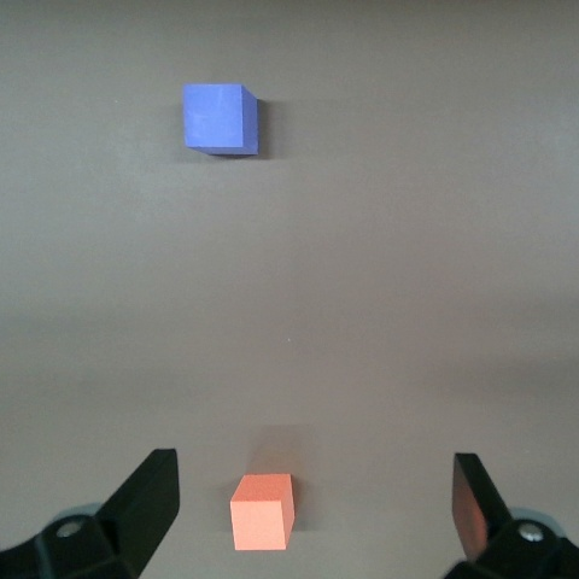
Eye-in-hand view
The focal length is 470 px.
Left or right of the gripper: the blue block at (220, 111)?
Left.
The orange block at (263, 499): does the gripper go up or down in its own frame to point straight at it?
Down.
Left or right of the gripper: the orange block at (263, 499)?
Left.
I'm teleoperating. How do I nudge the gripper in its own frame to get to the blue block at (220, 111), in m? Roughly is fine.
0.11m left, 0.20m up and 0.32m forward.
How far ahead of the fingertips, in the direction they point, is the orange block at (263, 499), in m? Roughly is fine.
0.35m.
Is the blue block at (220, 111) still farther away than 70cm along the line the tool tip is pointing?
No.
